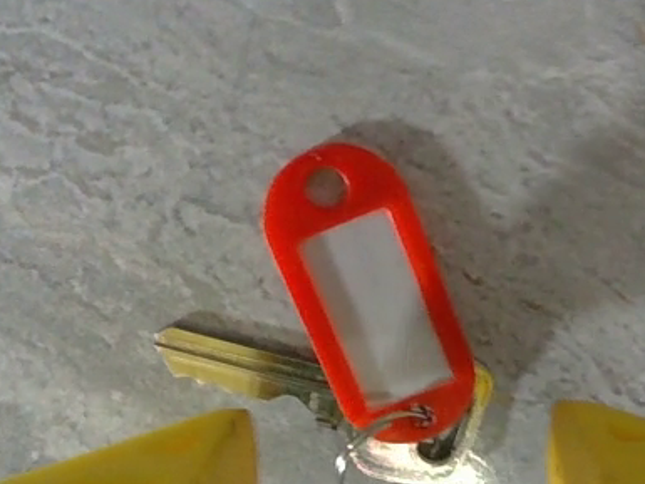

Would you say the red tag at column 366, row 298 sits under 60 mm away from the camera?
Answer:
No.
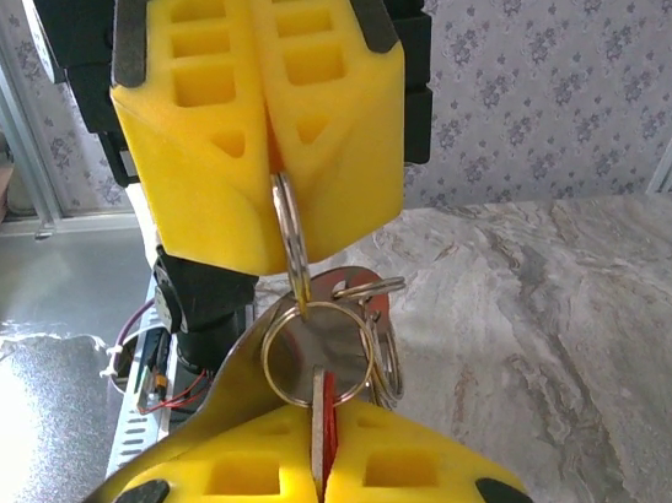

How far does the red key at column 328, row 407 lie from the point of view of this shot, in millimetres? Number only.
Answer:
83
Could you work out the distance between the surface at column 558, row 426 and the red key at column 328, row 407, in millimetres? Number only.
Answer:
447
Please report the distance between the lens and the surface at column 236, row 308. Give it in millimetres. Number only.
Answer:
424
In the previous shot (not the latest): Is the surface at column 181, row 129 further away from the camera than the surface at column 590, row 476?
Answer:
Yes.
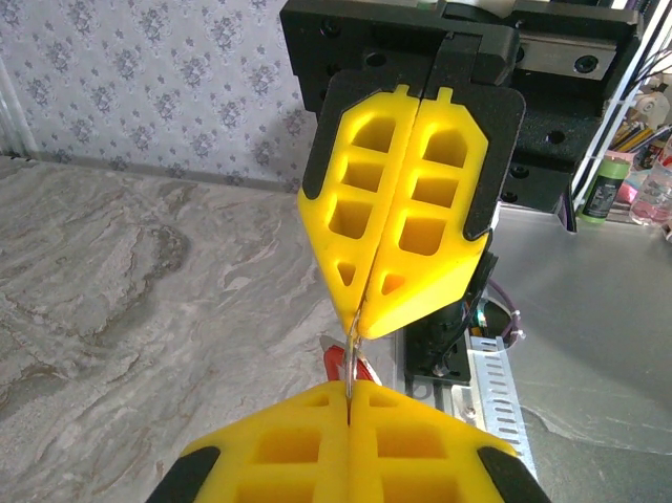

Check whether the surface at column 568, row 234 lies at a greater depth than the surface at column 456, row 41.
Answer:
Yes.
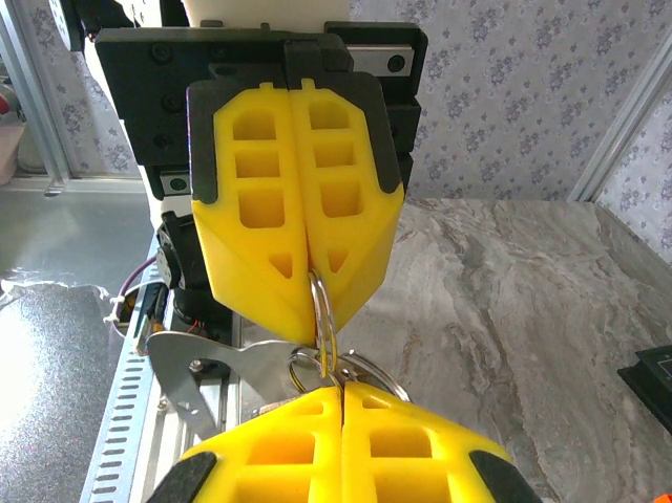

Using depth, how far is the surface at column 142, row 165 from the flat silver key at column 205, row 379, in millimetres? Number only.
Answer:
353
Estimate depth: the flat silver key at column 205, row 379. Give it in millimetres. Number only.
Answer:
443
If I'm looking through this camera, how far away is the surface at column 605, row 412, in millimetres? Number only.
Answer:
471
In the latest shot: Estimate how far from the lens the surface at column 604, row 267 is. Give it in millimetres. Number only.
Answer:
681
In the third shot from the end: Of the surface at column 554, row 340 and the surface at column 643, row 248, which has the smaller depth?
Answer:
surface at column 554, row 340
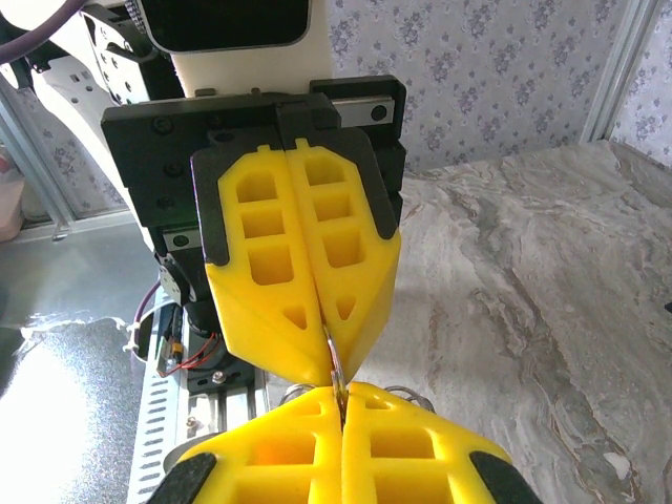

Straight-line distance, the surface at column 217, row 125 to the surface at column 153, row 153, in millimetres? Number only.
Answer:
22
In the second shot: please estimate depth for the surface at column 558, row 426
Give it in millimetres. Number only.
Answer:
454
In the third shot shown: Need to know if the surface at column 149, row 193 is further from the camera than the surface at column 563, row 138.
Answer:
Yes.
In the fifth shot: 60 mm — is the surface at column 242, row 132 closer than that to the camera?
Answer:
No.
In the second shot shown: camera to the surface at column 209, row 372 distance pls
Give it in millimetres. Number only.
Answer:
469
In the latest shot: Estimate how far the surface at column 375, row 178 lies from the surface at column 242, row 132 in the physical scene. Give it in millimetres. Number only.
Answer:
45
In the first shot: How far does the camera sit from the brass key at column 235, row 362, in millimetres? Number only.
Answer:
106
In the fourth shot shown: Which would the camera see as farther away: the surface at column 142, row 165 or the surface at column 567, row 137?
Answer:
surface at column 567, row 137
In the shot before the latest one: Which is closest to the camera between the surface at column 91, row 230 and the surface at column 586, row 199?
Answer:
surface at column 91, row 230
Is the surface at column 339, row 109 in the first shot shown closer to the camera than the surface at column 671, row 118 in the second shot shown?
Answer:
Yes.
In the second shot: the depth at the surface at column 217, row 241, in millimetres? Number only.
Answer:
80
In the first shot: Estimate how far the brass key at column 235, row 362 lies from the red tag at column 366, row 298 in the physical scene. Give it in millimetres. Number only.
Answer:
23
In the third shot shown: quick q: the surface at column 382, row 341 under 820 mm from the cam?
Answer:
Yes.
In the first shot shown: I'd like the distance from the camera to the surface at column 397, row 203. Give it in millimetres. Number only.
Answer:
95
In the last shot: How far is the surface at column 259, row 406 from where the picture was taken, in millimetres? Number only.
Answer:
416
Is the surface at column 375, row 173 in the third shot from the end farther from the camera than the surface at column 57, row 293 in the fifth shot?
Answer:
No.
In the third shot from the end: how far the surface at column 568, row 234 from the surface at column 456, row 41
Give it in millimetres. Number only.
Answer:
674
